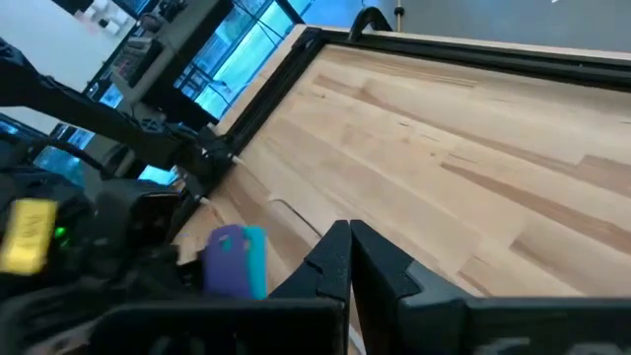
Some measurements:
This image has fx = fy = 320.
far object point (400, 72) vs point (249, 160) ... Point (249, 160).
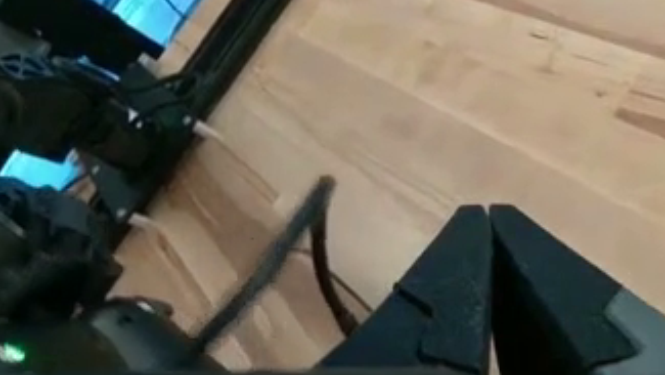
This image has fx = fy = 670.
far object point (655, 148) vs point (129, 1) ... Point (129, 1).
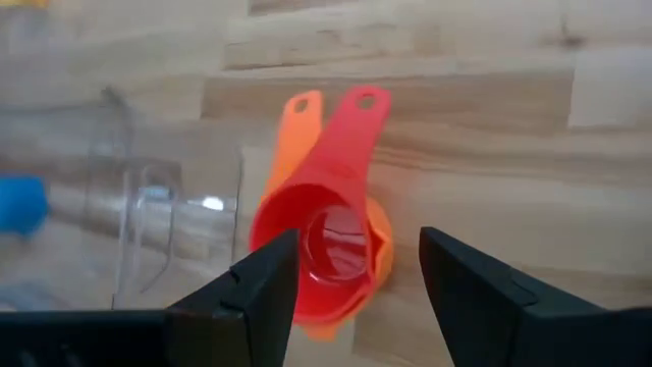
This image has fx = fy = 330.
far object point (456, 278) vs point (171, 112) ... Point (171, 112).
